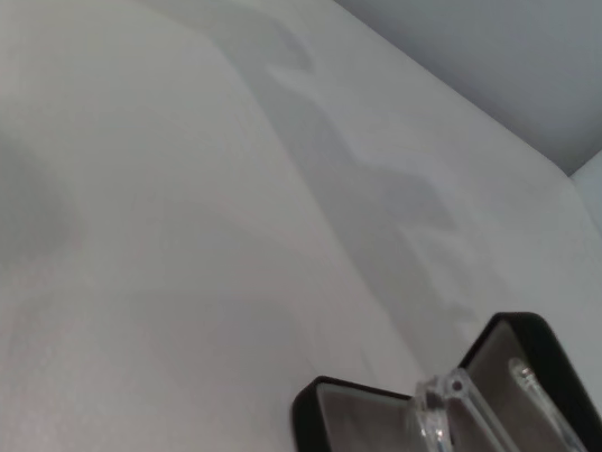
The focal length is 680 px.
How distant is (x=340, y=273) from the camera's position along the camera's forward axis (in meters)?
0.31

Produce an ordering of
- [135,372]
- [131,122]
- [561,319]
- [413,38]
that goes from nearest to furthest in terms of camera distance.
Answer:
[135,372] < [131,122] < [561,319] < [413,38]

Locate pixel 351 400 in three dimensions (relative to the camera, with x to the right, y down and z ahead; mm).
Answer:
(18, 64, 248)

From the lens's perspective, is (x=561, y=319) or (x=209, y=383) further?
(x=561, y=319)

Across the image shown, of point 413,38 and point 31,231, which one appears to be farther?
point 413,38

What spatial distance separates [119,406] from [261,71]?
249 mm

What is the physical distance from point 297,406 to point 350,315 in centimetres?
6.8

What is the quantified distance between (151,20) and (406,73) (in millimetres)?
287

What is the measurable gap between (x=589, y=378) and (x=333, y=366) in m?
0.23

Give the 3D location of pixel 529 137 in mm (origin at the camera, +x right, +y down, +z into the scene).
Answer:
(236, -92, 709)

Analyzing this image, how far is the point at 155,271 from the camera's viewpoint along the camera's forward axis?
23.6 cm

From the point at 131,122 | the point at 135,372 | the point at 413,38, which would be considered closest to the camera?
the point at 135,372

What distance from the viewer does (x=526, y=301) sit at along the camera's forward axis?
435mm

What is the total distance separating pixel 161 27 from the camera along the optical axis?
35.2 centimetres

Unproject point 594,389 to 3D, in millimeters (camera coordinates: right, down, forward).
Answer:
(179, 100, 417)

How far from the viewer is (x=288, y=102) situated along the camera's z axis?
393mm

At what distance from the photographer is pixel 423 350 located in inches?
12.50

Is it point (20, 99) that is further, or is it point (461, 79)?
point (461, 79)

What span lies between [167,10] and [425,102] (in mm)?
262

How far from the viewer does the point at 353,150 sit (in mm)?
408

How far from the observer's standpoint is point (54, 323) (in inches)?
7.72

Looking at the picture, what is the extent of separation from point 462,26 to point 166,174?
1.522ft

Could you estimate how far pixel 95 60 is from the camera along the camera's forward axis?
293 mm
